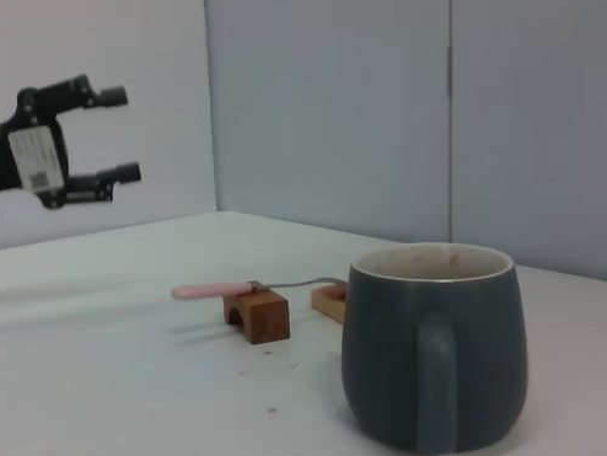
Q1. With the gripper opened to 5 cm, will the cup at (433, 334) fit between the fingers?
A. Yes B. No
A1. B. No

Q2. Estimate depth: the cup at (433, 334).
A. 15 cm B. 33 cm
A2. B. 33 cm

